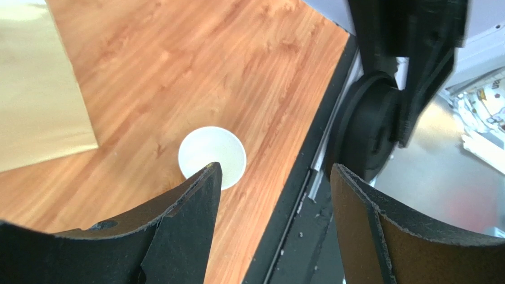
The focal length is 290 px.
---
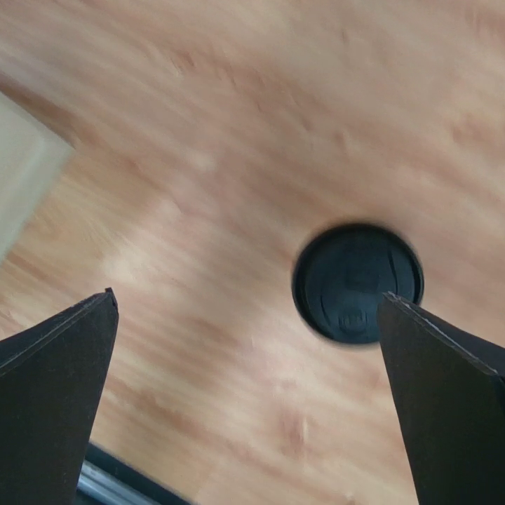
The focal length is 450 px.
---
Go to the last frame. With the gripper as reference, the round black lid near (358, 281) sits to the right.
